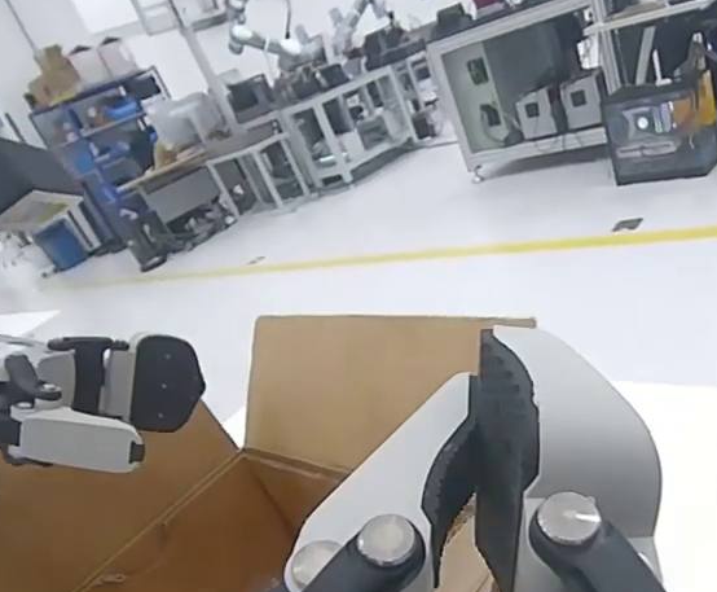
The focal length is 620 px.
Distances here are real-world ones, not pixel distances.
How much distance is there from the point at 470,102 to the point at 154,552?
385.6cm

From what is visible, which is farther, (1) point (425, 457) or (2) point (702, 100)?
(2) point (702, 100)

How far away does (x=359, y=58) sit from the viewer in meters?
5.409

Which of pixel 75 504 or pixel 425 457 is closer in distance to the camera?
pixel 425 457

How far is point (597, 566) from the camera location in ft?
0.237

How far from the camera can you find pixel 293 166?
5.348m

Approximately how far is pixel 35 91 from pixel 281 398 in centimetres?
592.0

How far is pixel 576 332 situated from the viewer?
1.982 m

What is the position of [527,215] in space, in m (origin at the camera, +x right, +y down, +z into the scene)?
(0.807, -0.402, 3.076)

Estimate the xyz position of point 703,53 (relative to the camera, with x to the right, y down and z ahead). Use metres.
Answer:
(1.513, -1.107, 2.663)

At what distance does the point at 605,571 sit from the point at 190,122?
5973 millimetres

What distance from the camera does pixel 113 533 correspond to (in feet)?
1.448

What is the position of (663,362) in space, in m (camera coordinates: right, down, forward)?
(0.852, 0.181, 1.657)

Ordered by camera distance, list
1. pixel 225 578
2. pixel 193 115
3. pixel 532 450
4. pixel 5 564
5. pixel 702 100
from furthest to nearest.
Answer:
pixel 193 115, pixel 702 100, pixel 225 578, pixel 5 564, pixel 532 450

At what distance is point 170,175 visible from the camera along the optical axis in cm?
552.1

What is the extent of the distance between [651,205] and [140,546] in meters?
2.643

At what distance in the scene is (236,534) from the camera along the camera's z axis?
0.491 meters

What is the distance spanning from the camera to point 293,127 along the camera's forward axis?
536.5cm

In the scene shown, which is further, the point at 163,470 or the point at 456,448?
the point at 163,470

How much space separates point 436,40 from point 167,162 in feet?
8.937

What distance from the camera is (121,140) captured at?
5.735 metres

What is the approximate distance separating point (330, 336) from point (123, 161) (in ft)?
18.696

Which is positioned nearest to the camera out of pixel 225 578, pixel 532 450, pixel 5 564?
pixel 532 450
